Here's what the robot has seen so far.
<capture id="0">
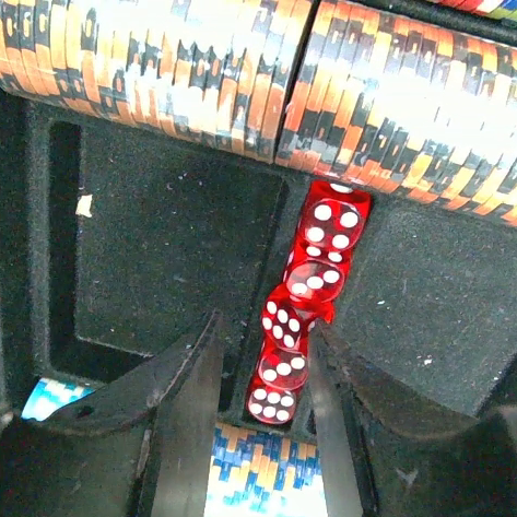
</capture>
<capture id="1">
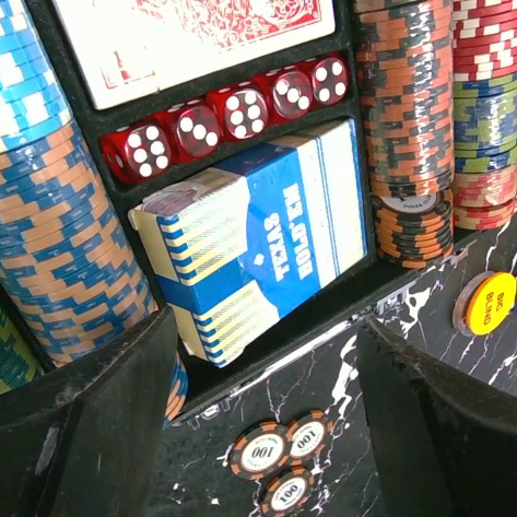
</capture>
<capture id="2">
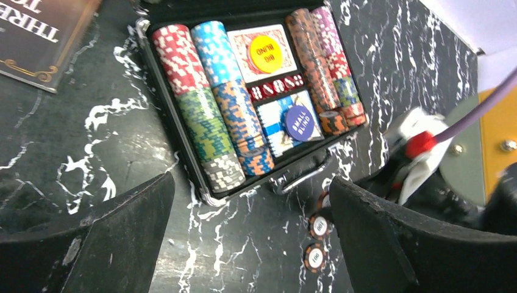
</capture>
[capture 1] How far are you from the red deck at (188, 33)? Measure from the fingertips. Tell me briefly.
Around 9.2 centimeters, I'd say.

